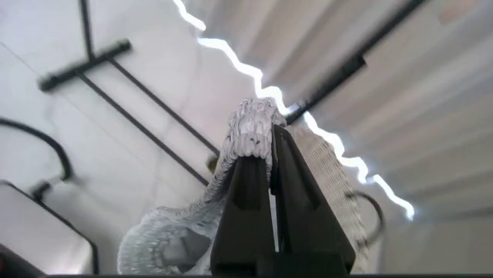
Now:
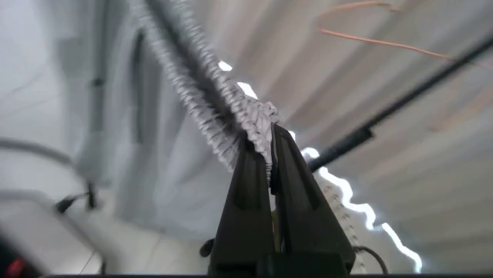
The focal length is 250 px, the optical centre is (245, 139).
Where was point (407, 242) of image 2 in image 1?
[398, 192]
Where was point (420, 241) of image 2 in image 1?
[412, 189]
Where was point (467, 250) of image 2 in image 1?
[456, 193]
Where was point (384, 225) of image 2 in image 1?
[376, 177]
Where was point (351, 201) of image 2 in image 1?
[343, 155]
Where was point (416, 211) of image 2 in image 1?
[408, 160]
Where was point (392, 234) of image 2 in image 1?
[384, 185]
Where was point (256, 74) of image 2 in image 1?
[237, 27]
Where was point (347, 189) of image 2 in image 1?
[337, 144]
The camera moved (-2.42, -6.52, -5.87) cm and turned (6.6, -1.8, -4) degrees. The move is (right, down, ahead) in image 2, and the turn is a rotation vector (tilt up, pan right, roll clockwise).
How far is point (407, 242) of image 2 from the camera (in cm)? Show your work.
Match in image 1: (398, 192)
Lens distortion: small
Without the rotation = (398, 192) rotated by (-6.6, 1.8, 4) degrees = (409, 236)
Disparity in y = 236 - 242 = -6 px, too small to triangulate
Depth by eye ~ 143.4 cm
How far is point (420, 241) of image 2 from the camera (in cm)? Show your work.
Match in image 1: (412, 189)
Lens distortion: small
Without the rotation = (412, 189) rotated by (-6.6, 1.8, 4) degrees = (424, 234)
Disparity in y = 234 - 241 = -7 px, too small to triangulate
Depth by eye ~ 137.4 cm
